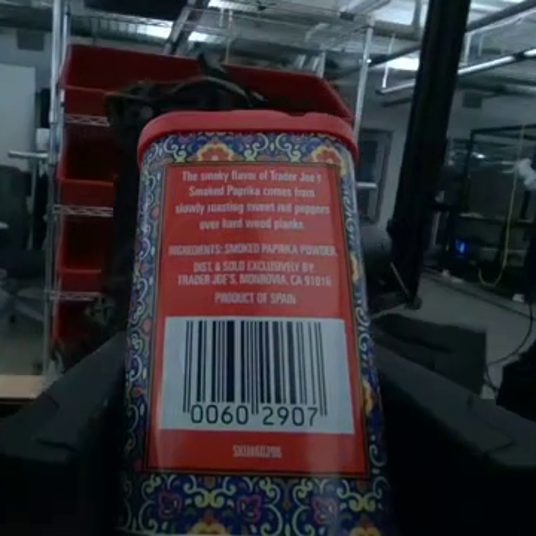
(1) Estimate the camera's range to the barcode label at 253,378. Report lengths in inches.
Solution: 3.1 in
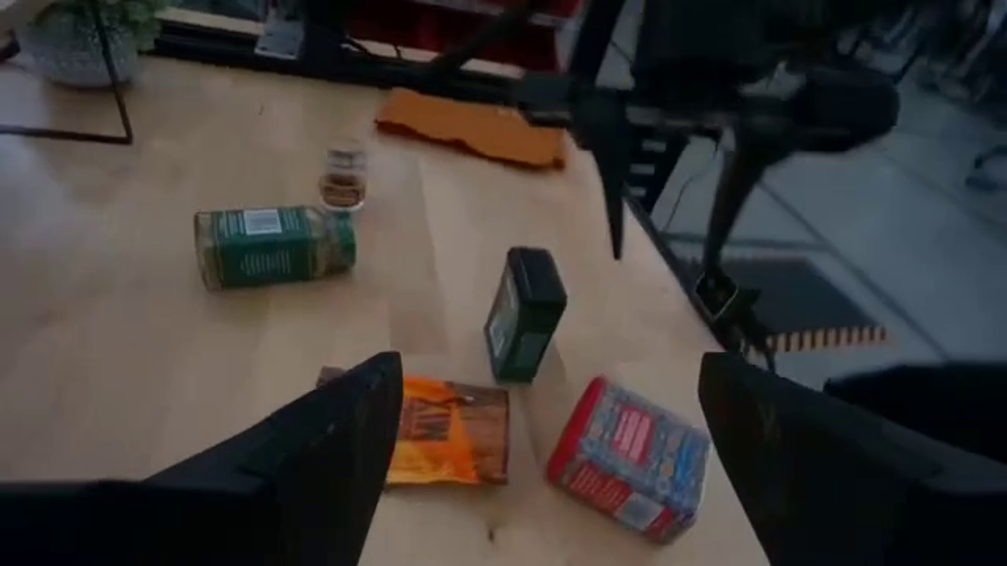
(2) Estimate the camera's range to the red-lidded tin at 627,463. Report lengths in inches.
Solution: 11.3 in
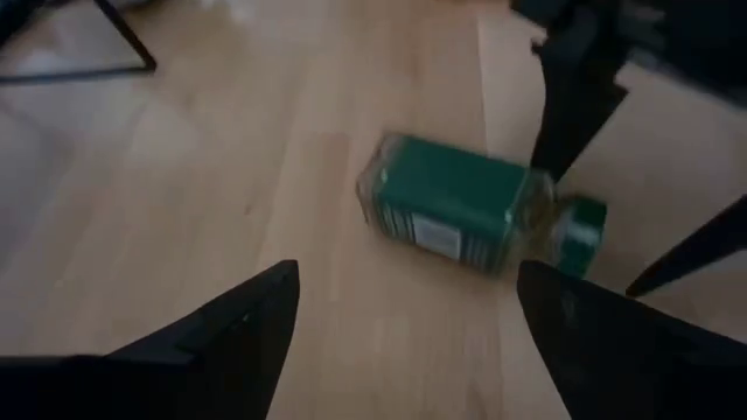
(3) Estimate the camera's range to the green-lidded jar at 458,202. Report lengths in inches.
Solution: 6.5 in
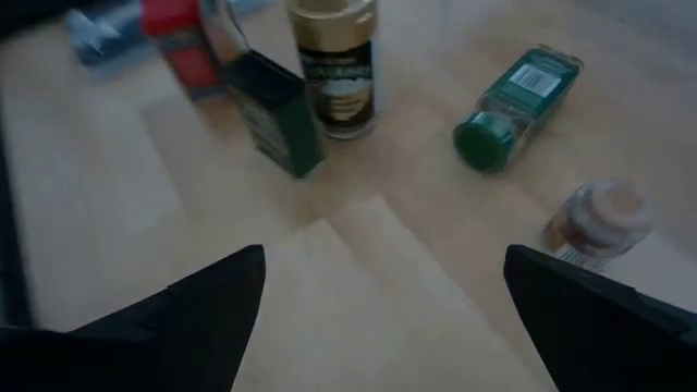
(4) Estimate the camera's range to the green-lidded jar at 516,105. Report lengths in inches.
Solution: 9.8 in
